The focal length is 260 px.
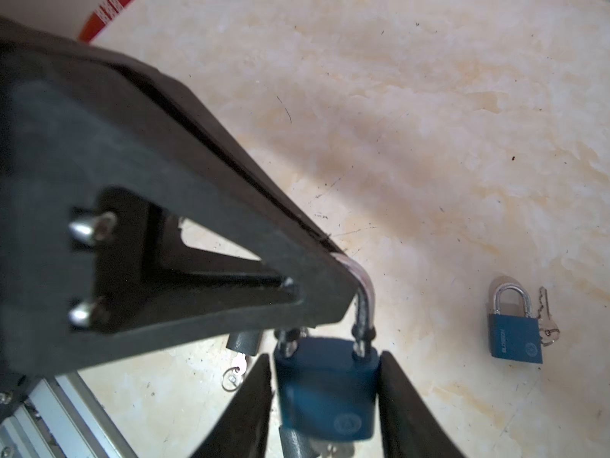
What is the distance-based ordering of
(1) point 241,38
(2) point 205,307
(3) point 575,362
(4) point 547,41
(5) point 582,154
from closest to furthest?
(2) point 205,307
(3) point 575,362
(5) point 582,154
(4) point 547,41
(1) point 241,38

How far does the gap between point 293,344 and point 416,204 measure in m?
0.233

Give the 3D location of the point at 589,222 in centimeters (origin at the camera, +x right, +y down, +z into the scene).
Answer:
(28.0, -0.6, 23.3)

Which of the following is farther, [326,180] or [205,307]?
[326,180]

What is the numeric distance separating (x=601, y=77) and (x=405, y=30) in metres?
0.231

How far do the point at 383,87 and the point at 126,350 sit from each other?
0.353m

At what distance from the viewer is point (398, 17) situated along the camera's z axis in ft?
1.135

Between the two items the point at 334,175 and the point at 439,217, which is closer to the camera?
the point at 439,217

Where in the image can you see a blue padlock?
(328,392)

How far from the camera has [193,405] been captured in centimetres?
26.5

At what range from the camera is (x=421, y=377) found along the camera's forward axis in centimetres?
23.0

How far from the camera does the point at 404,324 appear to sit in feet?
0.801

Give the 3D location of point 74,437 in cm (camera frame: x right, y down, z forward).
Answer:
(-23.1, 19.6, 27.8)

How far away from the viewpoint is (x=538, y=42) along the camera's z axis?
0.966 feet

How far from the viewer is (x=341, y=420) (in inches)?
3.23

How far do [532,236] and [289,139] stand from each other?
28.3 cm

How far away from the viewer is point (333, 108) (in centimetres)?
32.7

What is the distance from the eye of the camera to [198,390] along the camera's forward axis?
0.267 meters
